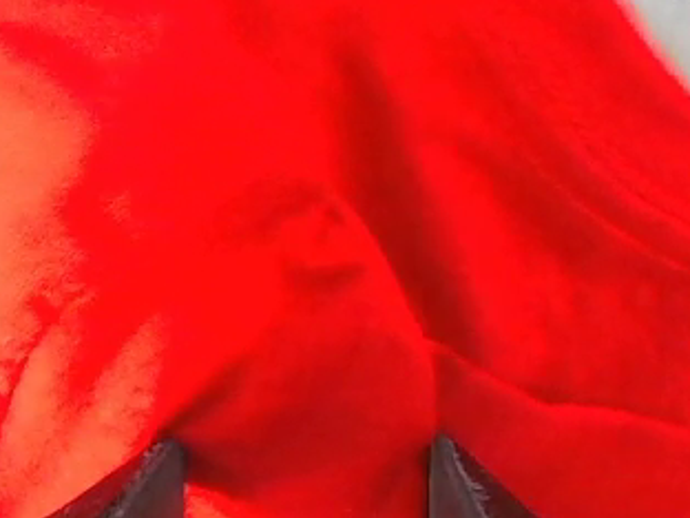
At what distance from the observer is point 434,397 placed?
13.7 cm

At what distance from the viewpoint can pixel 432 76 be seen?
0.408 ft

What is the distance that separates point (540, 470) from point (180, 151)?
0.07 meters

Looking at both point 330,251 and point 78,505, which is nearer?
point 78,505

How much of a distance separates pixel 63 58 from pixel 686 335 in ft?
0.33

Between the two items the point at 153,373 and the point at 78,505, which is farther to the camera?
the point at 153,373

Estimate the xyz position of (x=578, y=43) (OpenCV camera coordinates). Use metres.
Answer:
(0.031, -0.029, 0.122)

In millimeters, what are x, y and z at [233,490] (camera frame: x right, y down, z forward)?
(-19, 39, 143)

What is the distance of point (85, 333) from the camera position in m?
0.14

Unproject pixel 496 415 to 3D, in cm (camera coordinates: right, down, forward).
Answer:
(2.4, 2.5, 13.7)

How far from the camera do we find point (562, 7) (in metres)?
0.12

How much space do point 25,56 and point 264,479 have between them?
0.242 feet

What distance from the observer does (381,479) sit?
0.463 ft

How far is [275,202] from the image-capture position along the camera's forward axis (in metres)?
0.13

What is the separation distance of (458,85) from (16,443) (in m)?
0.09

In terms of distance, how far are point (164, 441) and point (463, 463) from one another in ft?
0.16

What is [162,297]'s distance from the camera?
5.21 inches

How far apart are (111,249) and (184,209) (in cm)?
1.3

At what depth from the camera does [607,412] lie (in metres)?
0.14

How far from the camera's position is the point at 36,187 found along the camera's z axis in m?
0.13
